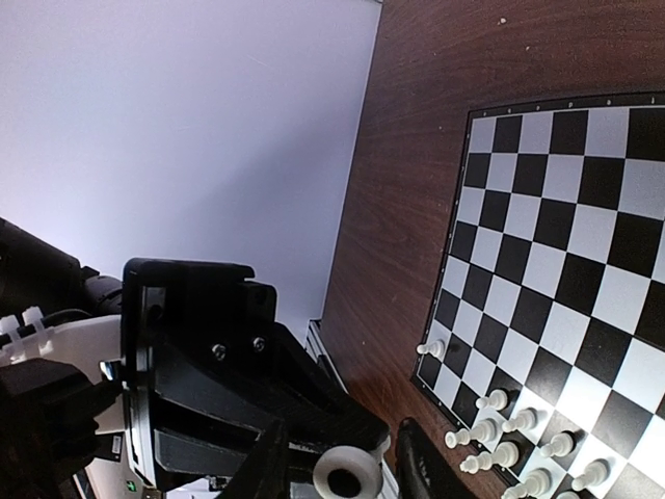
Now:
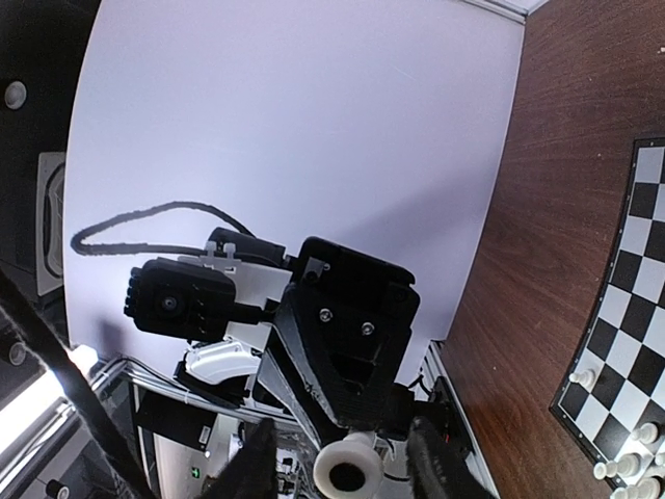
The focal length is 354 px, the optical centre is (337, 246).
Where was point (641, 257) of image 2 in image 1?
[476, 227]
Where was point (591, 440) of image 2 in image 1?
[450, 408]
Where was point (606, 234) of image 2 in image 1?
[447, 205]
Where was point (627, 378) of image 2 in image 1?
[473, 347]
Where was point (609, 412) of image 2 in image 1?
[461, 380]
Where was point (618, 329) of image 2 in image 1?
[460, 298]
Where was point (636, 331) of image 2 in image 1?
[476, 300]
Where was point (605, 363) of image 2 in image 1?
[452, 332]
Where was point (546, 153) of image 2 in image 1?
[393, 129]
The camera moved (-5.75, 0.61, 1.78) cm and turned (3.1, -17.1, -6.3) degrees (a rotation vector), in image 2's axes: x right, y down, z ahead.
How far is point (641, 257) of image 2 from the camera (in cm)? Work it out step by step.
In image 1: (476, 227)
Lens distortion: too large to triangulate
Estimated depth ≈ 21.8 cm
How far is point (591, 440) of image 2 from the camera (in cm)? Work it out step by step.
In image 1: (450, 408)
Lens distortion: too large to triangulate
Estimated depth ≈ 21.5 cm
